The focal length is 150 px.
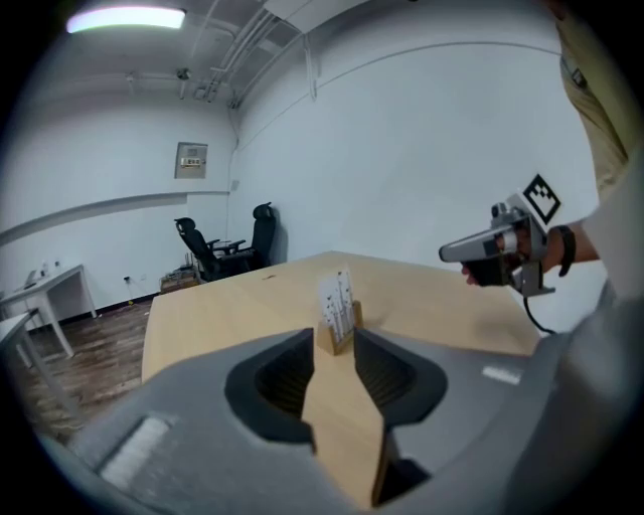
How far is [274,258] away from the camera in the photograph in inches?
61.30

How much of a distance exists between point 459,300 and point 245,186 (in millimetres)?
2255

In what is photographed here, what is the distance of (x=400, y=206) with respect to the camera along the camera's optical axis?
2.412 feet

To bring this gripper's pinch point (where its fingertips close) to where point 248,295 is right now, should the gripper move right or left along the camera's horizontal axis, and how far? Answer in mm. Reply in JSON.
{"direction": "left", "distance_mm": 258}

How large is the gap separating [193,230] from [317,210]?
1244 millimetres

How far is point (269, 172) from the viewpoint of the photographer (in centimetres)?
138.7

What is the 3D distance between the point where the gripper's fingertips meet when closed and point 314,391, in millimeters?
149

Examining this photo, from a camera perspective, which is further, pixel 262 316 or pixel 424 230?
pixel 424 230

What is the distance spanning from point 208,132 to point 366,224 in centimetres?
251.9

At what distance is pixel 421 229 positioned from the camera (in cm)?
69.1

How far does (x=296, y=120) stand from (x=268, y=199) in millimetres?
805

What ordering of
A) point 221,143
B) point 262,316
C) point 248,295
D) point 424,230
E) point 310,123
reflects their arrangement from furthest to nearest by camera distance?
point 221,143 > point 310,123 > point 424,230 > point 248,295 > point 262,316

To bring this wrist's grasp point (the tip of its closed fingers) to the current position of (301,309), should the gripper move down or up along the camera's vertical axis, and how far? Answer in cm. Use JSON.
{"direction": "down", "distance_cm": 9.3}

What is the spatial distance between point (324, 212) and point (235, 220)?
1.642 metres

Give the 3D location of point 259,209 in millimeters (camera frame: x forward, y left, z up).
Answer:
(1402, 666, 441)

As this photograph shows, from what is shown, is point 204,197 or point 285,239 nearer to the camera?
point 285,239

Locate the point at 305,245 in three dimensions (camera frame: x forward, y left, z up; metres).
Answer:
(1.239, 0.172, 0.067)

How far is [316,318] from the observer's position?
0.347 metres

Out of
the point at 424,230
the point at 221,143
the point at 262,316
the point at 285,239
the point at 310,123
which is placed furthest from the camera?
the point at 221,143

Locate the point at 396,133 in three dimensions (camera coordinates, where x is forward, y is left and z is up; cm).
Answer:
(64.9, -38.2, 65.6)

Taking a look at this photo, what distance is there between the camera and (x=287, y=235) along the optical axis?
1.362 meters

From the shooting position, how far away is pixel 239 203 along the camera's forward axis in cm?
188.1

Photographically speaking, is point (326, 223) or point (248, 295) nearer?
point (248, 295)

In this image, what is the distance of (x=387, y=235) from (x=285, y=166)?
107.4 cm

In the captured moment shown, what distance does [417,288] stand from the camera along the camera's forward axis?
0.480 metres

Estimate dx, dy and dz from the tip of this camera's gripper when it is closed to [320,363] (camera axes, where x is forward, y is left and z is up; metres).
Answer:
(0.105, 0.017, -0.125)

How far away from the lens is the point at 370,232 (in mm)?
873
